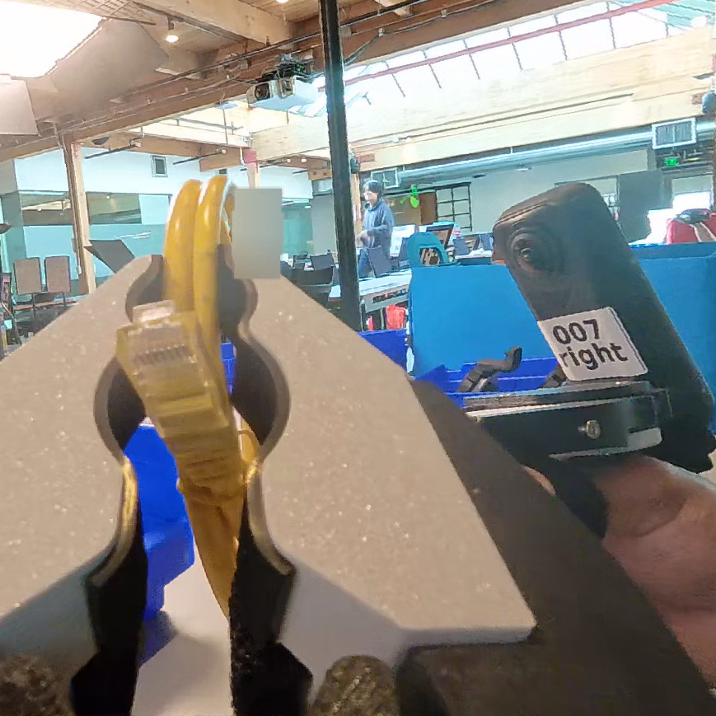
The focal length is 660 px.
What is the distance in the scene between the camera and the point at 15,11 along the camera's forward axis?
60.4cm

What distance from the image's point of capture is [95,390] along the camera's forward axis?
87 mm

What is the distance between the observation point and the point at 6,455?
75 millimetres

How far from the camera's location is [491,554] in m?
0.078

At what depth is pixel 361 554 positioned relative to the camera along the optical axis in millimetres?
74

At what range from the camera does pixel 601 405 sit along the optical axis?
0.240 metres

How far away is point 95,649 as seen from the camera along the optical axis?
72 mm
